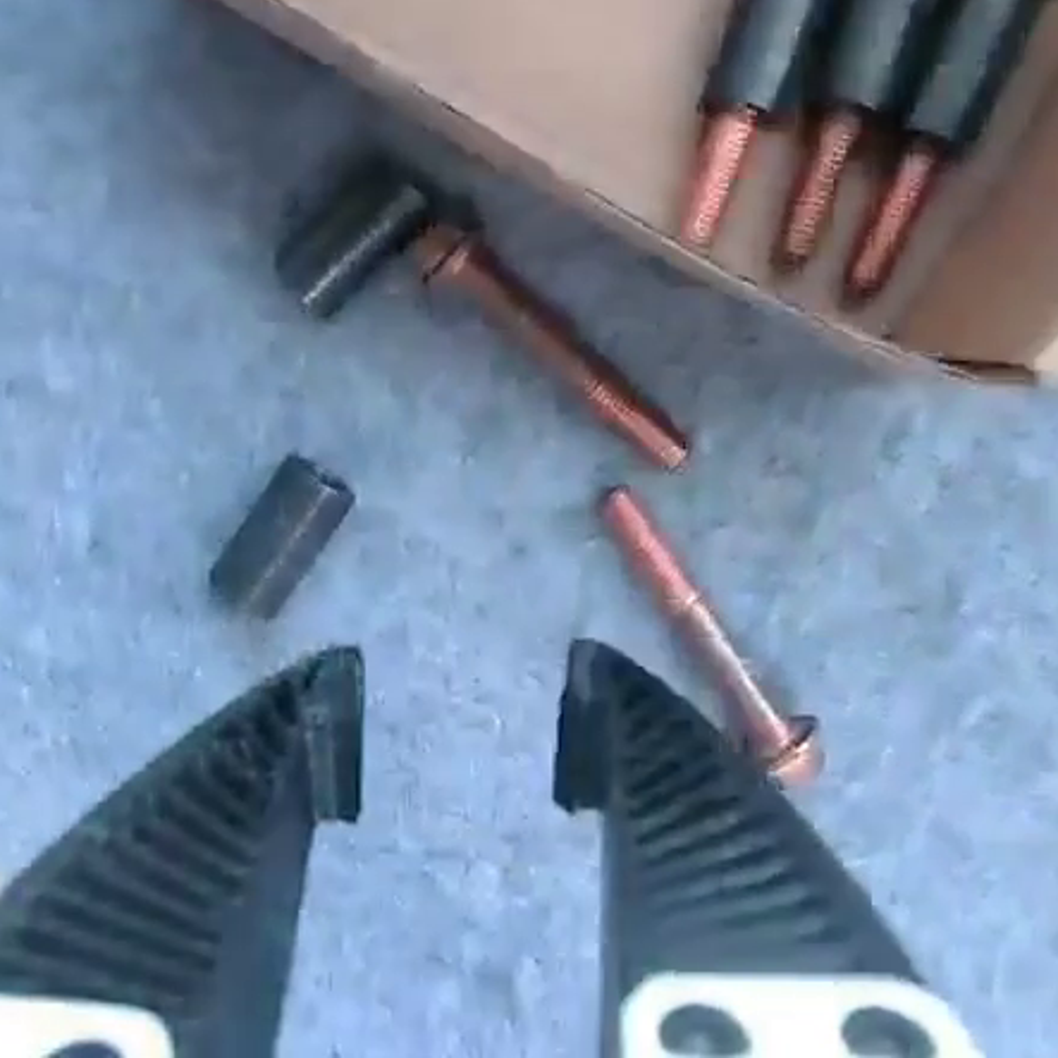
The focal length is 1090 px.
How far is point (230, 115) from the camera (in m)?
0.246
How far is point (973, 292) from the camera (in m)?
0.207
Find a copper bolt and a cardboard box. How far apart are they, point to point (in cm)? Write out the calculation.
Copper bolt: pixel (784, 741), depth ≈ 23.8 cm
Cardboard box: pixel (545, 37), depth ≈ 23.5 cm
Difference across the image ≈ 16.1 cm
Depth difference = 23.8 - 23.5 = 0.3 cm
Total distance = sqrt(difference across the image^2 + depth difference^2) = sqrt(16.1^2 + 0.3^2) = 16.1 cm
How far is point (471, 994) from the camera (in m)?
0.260
